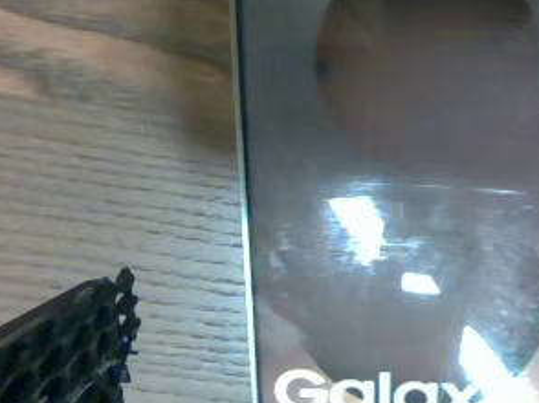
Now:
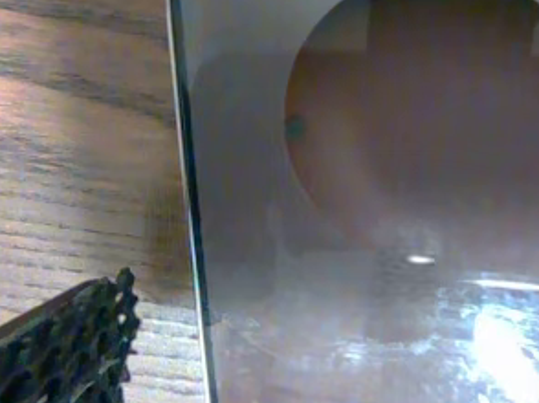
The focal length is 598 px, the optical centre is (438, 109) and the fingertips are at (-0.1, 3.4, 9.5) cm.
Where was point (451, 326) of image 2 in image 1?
[440, 226]
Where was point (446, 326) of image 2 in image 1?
[435, 226]
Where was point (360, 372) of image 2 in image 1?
[368, 264]
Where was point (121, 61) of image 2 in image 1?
[189, 21]
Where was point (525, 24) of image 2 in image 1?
out of view
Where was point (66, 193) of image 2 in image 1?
[141, 125]
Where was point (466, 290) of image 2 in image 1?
[451, 198]
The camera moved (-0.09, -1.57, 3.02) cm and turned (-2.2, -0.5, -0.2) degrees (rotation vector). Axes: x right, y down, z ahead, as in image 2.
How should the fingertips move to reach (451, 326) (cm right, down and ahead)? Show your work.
In image 1: (440, 226)
Lens distortion: small
With the camera's turn undone = (440, 226) rotated by (2.2, 0.5, 0.2) degrees = (445, 202)
Disparity in y = 202 - 326 = -124 px
Pixels from centre = 202 - 109 = 93 px
Depth = (focal length × move down - pixels from centre × move ahead) / disparity = (598 × (-1.57) - 93 × 3.02) / (-124) = (-938.86 - 280.86) / (-124) = -1219.72 / (-124) = 9.8 cm
Right of the camera = (x - centre x) × depth / focal length = (451 - 438) × 9.8 / 598 = 0.2 cm
Down from the camera = (y - centre y) × depth / focal length = (326 - 109) × 9.8 / 598 = 3.6 cm
Offset = (right, down, depth) - fingertips = (0.2, 3.6, 9.8) - (-0.1, 3.4, 9.5) = (0.3, 0.2, 0.3) cm
Would closing now pinch that exact spot? yes
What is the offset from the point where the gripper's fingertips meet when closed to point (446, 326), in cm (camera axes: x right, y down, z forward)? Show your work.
In image 1: (435, 226)
Lens distortion: small
With the camera's turn undone = (435, 226) rotated by (2.2, 0.5, 0.2) degrees = (440, 202)
Disparity in y = 202 - 326 = -124 px
Pixels from centre = 202 - 109 = 93 px
Depth = (focal length × move down - pixels from centre × move ahead) / disparity = (598 × (-1.57) - 93 × 3.02) / (-124) = (-938.86 - 280.86) / (-124) = -1219.72 / (-124) = 9.8 cm
Right of the camera = (x - centre x) × depth / focal length = (446 - 438) × 9.8 / 598 = 0.1 cm
Down from the camera = (y - centre y) × depth / focal length = (326 - 109) × 9.8 / 598 = 3.6 cm
Offset = (right, down, depth) - fingertips = (0.1, 3.6, 9.8) - (-0.1, 3.4, 9.5) = (0.2, 0.2, 0.3) cm
Would closing now pinch that exact spot? yes
